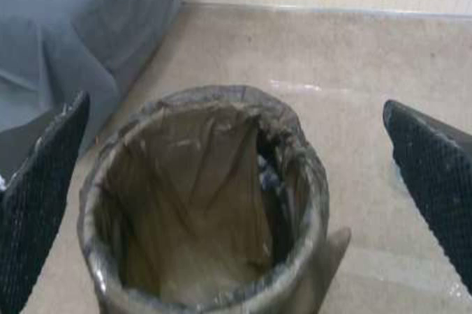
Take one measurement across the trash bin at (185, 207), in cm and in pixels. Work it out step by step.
Actual size ≈ 24.5 cm
Opposite edges: (81, 207), (328, 207)
Apparent size = 328 − 81 = 247 px
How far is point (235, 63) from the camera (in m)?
1.027
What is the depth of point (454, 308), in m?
0.505
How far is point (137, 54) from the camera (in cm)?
91.6
